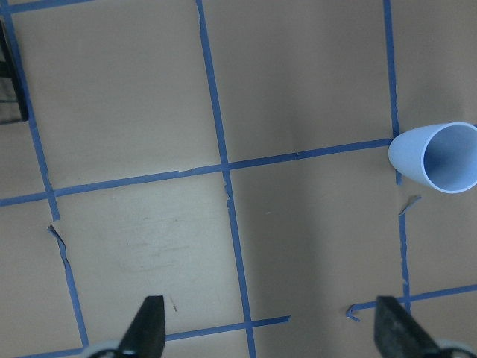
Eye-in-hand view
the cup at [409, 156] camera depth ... 40.7 centimetres
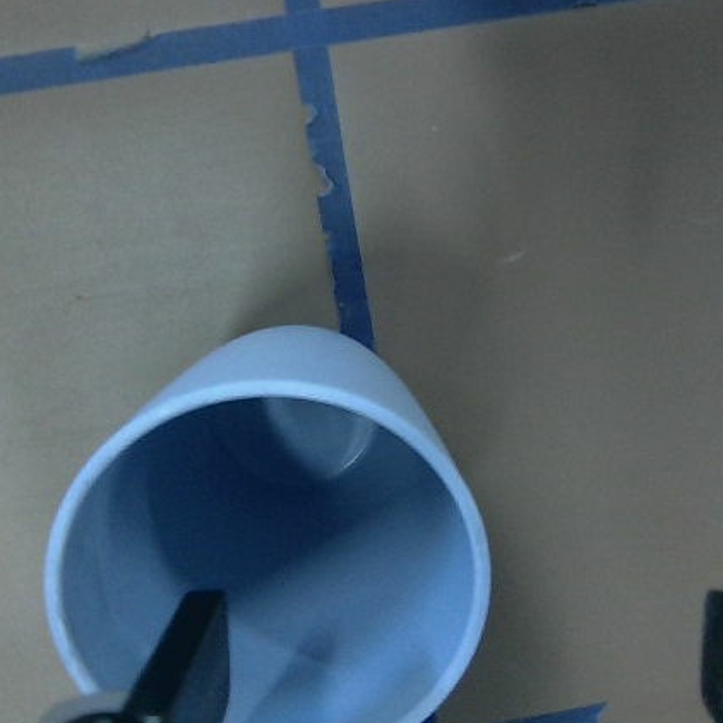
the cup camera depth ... 24.6 centimetres
